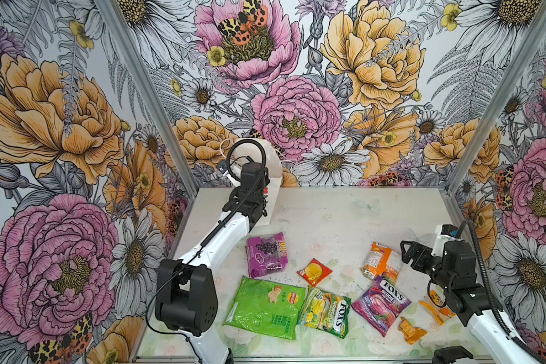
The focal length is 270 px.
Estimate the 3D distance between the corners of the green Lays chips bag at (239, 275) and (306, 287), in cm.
23.2
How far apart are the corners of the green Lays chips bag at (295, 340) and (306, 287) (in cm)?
17.1
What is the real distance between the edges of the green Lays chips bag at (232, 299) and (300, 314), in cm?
22.5
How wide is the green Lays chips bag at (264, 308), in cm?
16.0
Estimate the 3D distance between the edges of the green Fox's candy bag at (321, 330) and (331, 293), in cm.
11.7
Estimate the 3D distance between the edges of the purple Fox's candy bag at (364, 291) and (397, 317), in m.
0.123
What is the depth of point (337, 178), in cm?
123.8
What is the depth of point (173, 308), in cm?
47.8
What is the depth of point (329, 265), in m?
0.984
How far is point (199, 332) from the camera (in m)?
0.488
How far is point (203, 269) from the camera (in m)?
0.472
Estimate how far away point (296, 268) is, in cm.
96.9
